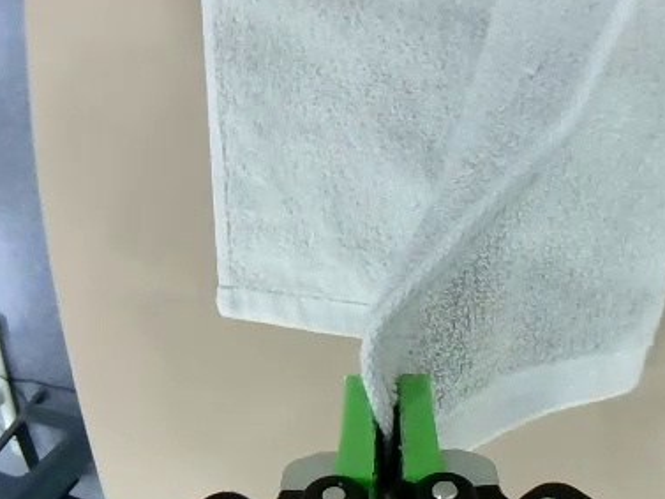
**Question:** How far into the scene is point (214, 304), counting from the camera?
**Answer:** 29.7 centimeters

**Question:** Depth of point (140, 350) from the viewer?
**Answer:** 32.4 centimeters

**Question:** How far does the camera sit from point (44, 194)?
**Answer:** 31.0 centimeters

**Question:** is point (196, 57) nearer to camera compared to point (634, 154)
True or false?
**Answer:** false

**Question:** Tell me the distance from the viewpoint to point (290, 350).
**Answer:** 29.2 centimeters

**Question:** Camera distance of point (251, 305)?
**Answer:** 29.0 centimeters

